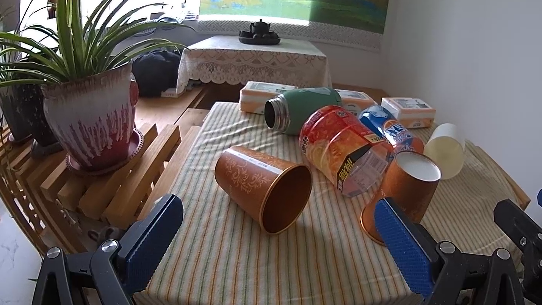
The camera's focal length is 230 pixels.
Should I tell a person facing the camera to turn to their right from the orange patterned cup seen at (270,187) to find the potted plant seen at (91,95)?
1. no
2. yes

2.

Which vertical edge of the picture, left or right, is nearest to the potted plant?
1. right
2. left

2.

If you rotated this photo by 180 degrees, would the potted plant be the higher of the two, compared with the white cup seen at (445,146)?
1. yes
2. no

2.

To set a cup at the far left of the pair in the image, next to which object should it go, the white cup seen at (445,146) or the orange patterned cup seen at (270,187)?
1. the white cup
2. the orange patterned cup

2.

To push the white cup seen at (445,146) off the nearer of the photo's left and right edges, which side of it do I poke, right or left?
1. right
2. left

2.

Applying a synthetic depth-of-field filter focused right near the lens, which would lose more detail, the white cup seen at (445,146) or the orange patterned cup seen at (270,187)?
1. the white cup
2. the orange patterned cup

1.

